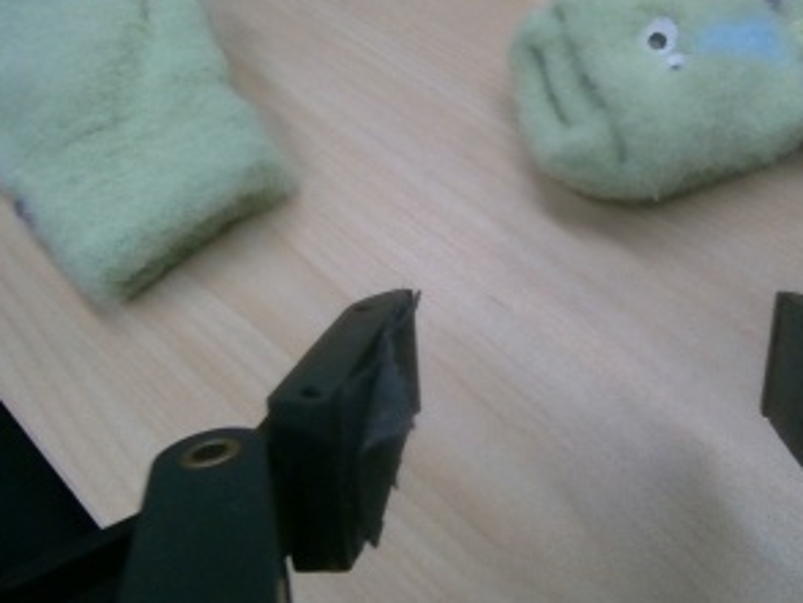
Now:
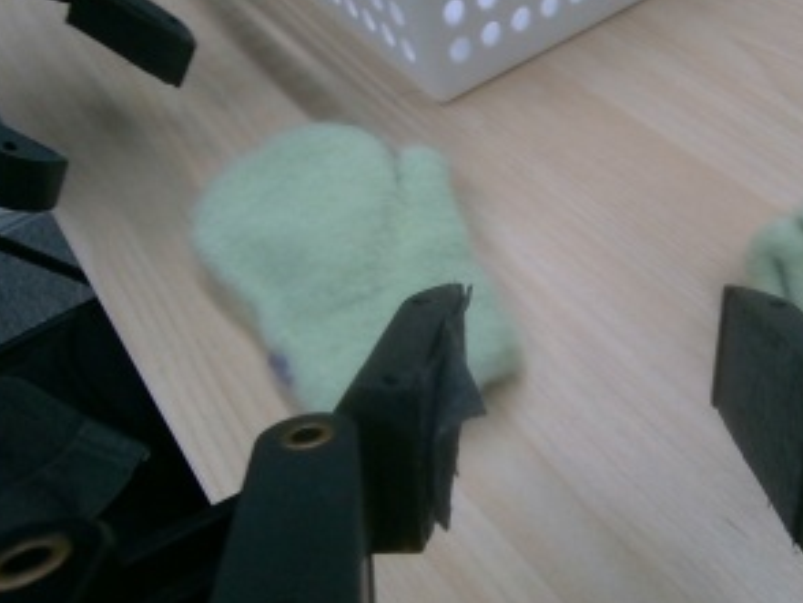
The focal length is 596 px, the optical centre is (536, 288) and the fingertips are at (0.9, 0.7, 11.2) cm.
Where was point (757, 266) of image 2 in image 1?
[516, 57]
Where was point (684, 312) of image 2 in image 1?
[461, 121]
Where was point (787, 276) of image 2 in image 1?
[544, 62]
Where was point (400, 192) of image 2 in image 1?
[145, 25]
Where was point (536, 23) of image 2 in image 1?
out of view
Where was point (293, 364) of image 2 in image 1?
[30, 201]
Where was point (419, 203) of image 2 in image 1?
[166, 33]
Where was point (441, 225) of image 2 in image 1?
[190, 52]
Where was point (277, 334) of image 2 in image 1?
[10, 175]
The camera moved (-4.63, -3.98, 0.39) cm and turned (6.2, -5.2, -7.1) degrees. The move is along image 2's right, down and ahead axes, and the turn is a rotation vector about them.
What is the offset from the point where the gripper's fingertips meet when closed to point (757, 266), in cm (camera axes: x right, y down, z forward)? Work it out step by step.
In image 1: (516, 57)
Lens distortion: small
With the camera's turn undone = (516, 57) rotated by (-6.2, 5.2, 7.1) degrees = (594, 130)
Disparity in x = 594 − 757 = -163 px
Pixels from centre = 594 − 536 = 58 px
Depth = (focal length × move right − pixels from centre × move ahead) ÷ disparity = (596 × (-4.63) − 58 × 0.39) ÷ (-163) = (-2759.48 − 22.62) ÷ (-163) = -2782.1 ÷ (-163) = 17.1 cm
Right of the camera = (x − centre x) × depth ÷ focal length = (757 − 536) × 17.1 ÷ 596 = 6.3 cm
Down from the camera = (y − centre y) × depth ÷ focal length = (266 − 288) × 17.1 ÷ 596 = -0.6 cm
Offset = (right, down, depth) − fingertips = (6.3, -0.6, 17.1) − (0.9, 0.7, 11.2) = (5.4, -1.3, 5.9) cm
Between the fingers? no
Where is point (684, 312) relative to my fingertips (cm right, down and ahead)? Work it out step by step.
In image 1: (461, 121)
Lens distortion: small
With the camera's turn undone = (461, 121) rotated by (-6.2, 5.2, 7.1) degrees = (533, 185)
Disparity in x = 533 − 684 = -151 px
Pixels from centre = 533 − 536 = -3 px
Depth = (focal length × move right − pixels from centre × move ahead) ÷ disparity = (596 × (-4.63) − (-3) × 0.39) ÷ (-151) = (-2759.48 − (-1.17)) ÷ (-151) = -2758.31 ÷ (-151) = 18.3 cm
Right of the camera = (x − centre x) × depth ÷ focal length = (684 − 536) × 18.3 ÷ 596 = 4.5 cm
Down from the camera = (y − centre y) × depth ÷ focal length = (312 − 288) × 18.3 ÷ 596 = 0.7 cm
Offset = (right, down, depth) − fingertips = (4.5, 0.7, 18.3) − (0.9, 0.7, 11.2) = (3.6, 0.0, 7.1) cm
Between the fingers? no
